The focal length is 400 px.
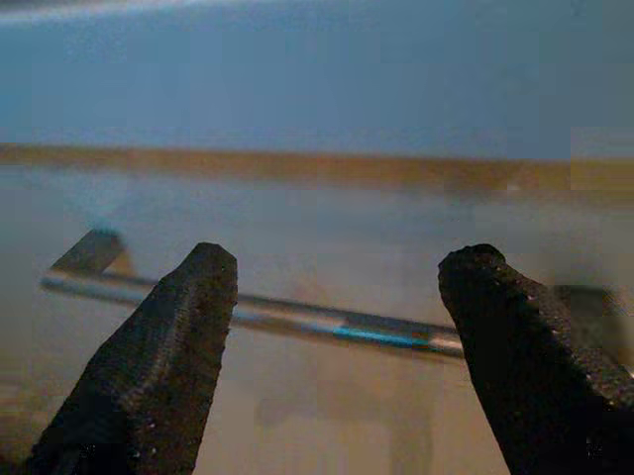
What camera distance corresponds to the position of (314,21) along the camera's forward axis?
101mm

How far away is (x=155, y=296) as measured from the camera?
7.4 cm

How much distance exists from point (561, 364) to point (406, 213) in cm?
6.2

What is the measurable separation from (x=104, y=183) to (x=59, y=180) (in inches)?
0.98

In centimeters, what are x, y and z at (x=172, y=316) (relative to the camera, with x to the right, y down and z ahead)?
(-2.5, 1.5, 6.8)

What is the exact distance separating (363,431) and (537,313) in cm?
17.8

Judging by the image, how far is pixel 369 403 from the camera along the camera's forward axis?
193 millimetres

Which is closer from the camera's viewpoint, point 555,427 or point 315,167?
point 555,427

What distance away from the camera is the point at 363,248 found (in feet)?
0.431

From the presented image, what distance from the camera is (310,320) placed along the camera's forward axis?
146mm

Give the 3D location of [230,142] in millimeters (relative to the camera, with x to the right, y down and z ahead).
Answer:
(-26, -27, 119)

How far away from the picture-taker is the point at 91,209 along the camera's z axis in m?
0.175

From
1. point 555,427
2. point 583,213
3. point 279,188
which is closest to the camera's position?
point 555,427

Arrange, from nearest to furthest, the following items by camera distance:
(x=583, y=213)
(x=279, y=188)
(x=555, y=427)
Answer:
(x=555, y=427) → (x=583, y=213) → (x=279, y=188)

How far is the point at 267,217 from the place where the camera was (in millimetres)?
138

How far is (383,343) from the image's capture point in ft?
0.441

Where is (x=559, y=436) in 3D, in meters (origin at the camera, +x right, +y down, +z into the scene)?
(0.037, 0.032, 0.060)

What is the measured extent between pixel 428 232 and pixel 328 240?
0.112ft

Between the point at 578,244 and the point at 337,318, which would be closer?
the point at 578,244

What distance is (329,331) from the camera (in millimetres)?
142

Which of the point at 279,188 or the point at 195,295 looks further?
the point at 279,188

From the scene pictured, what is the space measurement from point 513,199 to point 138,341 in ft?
0.326

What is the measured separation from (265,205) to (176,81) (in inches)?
1.83
